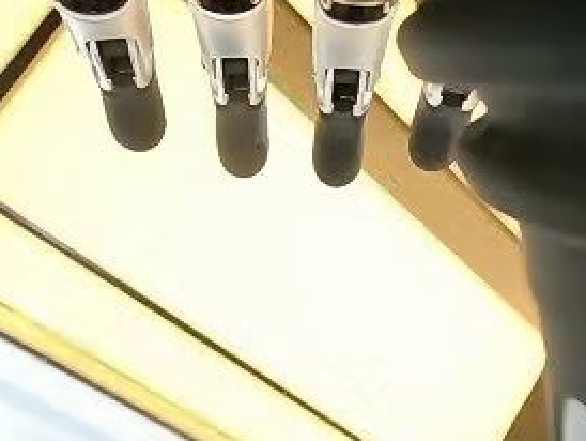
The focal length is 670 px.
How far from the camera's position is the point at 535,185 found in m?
0.064

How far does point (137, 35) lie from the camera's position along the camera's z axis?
0.143 meters

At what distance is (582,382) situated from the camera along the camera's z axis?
7.1cm

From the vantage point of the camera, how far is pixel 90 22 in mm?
135

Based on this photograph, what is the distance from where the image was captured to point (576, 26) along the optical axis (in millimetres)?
56
